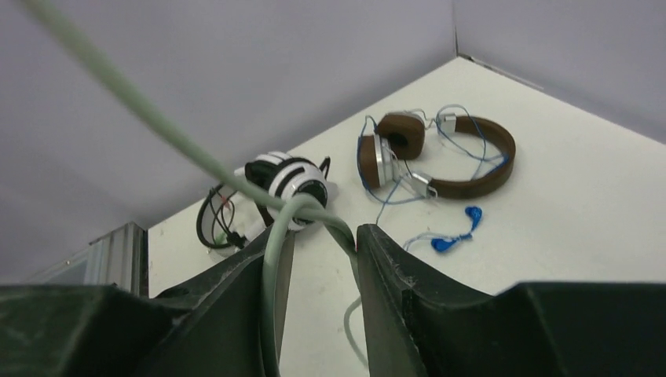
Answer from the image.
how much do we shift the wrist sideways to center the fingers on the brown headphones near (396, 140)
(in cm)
10.4 cm right.
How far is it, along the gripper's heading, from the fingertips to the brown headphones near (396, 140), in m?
0.308 m.
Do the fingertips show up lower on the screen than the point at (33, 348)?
No.
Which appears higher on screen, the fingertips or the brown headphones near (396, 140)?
The brown headphones near (396, 140).
